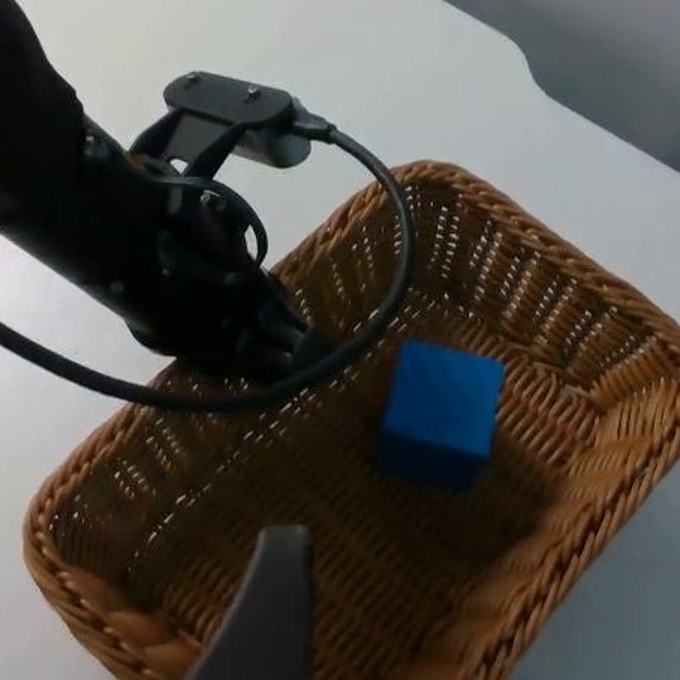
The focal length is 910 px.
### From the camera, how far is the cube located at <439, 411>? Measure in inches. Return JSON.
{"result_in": 16.8}

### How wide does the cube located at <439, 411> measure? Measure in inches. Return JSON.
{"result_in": 2.0}

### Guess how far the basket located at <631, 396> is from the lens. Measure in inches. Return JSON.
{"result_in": 18.3}

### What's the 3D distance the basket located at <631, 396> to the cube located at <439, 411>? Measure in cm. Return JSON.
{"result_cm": 11.1}

